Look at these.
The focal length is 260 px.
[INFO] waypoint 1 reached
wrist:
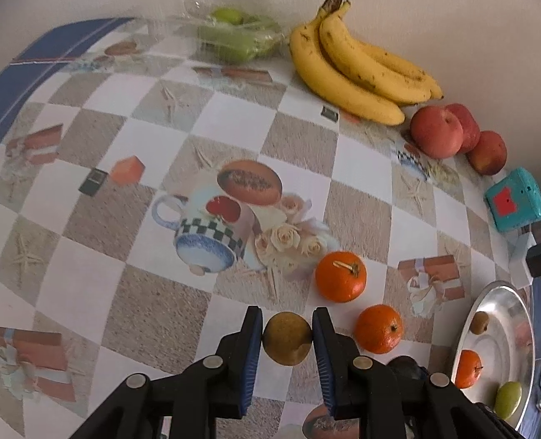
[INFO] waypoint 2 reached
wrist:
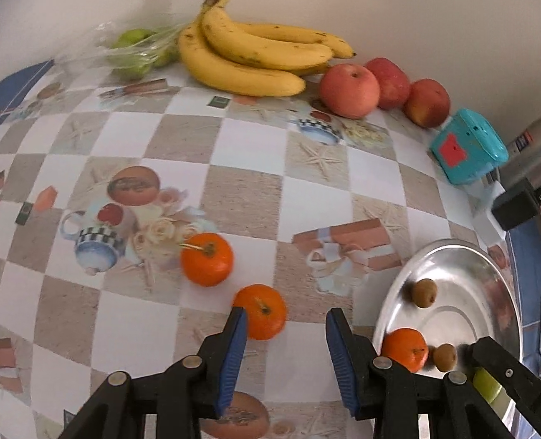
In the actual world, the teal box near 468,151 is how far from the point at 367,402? about 31.7cm
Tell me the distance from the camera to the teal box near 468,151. about 24.1cm
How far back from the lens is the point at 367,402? about 5.8cm
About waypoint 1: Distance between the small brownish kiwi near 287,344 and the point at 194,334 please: about 7.5cm
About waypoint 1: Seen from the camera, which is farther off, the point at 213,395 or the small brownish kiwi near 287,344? the small brownish kiwi near 287,344
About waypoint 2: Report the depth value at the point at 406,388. about 5.6cm
